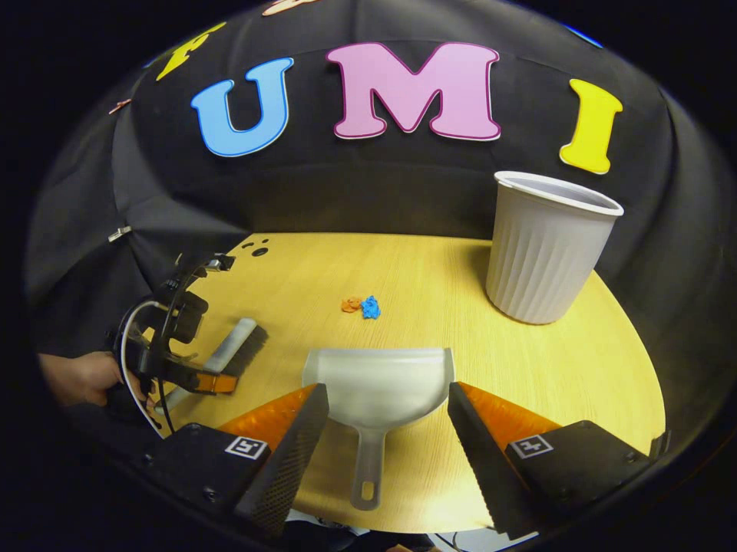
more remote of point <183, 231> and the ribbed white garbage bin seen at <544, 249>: point <183, 231>
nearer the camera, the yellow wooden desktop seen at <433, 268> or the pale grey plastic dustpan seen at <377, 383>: the pale grey plastic dustpan
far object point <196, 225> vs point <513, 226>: point <196, 225>
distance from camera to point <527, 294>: 33.6 centimetres
